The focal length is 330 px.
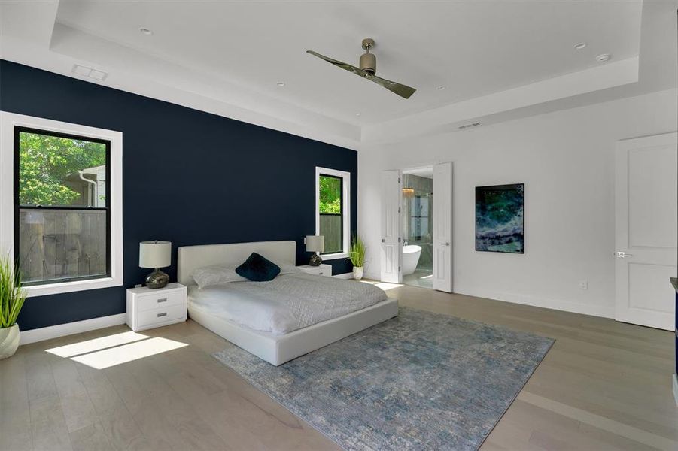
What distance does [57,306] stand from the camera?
3561 millimetres

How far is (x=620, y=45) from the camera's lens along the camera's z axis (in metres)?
3.44

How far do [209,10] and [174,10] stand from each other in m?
0.31

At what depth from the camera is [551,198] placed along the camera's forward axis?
481 centimetres

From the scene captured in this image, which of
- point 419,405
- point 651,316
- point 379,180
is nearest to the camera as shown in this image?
point 419,405

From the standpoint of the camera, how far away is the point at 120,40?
11.0 feet

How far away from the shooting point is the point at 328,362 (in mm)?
2975

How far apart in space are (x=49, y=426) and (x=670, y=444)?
3706 millimetres

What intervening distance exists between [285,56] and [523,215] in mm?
4059

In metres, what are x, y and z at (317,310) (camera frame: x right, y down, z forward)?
(-0.21, 0.87, 3.38)

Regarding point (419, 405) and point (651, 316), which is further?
point (651, 316)

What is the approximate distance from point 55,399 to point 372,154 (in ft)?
20.0

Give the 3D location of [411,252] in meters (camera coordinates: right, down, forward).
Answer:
(1.68, 0.62, 7.71)

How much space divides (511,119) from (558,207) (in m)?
1.48

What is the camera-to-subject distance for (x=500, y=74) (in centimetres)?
411

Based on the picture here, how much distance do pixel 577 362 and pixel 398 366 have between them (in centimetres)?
164

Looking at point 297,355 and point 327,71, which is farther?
point 327,71

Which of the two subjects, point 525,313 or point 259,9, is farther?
point 525,313

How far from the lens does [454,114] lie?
518 centimetres

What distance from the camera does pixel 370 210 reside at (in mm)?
7098

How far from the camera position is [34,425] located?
2.06 m

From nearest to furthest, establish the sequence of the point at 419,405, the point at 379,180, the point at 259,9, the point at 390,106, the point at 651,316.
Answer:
the point at 419,405 → the point at 259,9 → the point at 651,316 → the point at 390,106 → the point at 379,180

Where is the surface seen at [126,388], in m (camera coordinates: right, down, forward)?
(-1.60, 1.23, 2.50)
